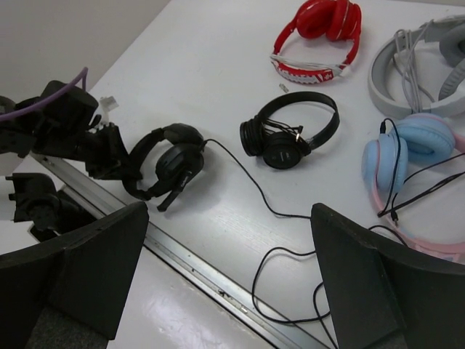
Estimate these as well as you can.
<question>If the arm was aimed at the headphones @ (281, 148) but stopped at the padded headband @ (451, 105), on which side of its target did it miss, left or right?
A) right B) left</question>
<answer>A) right</answer>
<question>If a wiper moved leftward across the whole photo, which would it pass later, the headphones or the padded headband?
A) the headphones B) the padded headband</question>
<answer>A) the headphones</answer>
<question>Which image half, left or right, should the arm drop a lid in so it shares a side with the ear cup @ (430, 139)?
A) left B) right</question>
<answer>B) right</answer>
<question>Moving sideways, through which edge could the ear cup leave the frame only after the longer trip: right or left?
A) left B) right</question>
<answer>A) left</answer>
